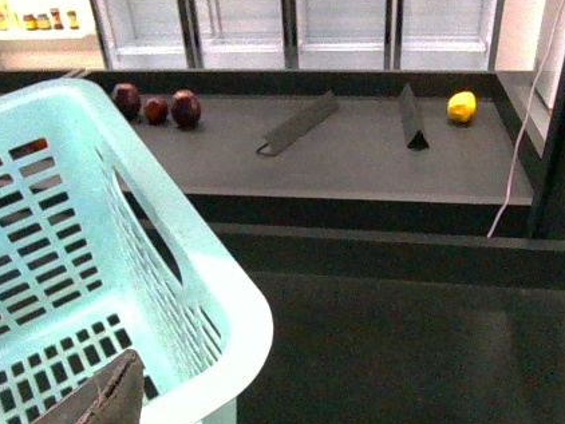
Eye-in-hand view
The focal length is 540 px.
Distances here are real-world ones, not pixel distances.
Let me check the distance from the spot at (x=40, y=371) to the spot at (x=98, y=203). That's roughly 155mm.
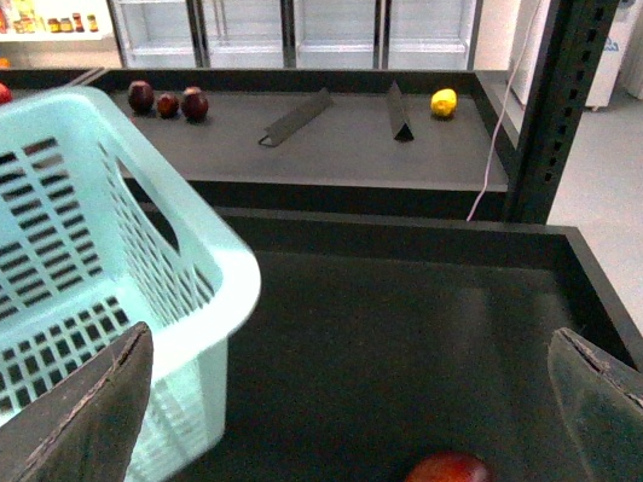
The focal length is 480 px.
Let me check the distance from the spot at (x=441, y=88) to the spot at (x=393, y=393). That's roughly 1162mm.
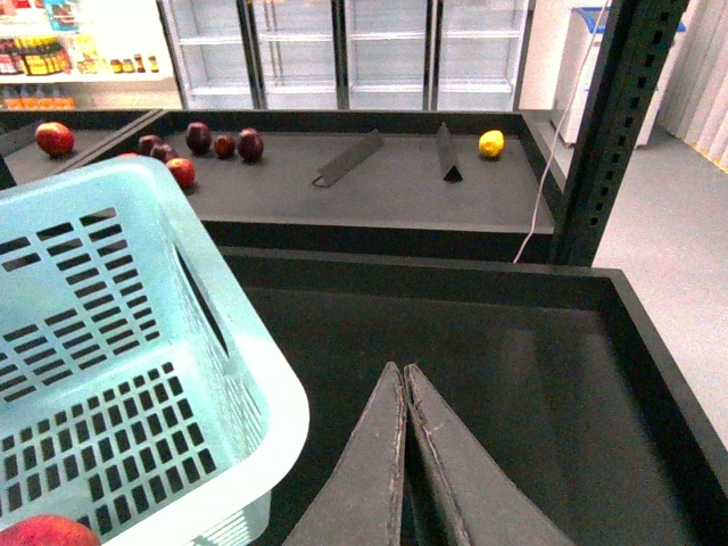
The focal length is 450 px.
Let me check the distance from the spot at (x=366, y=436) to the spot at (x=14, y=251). That's roughly 344mm.
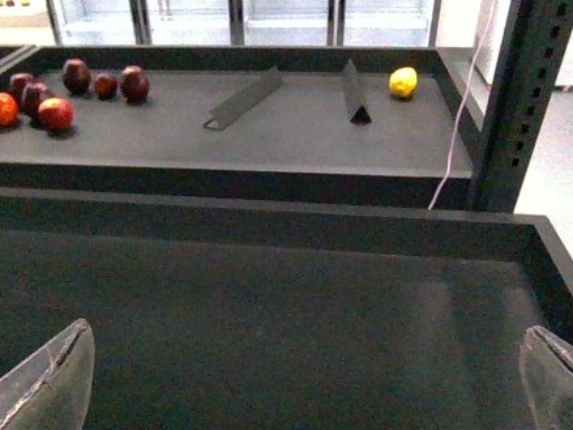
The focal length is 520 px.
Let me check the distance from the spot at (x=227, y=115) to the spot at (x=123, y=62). That's roughly 542mm.
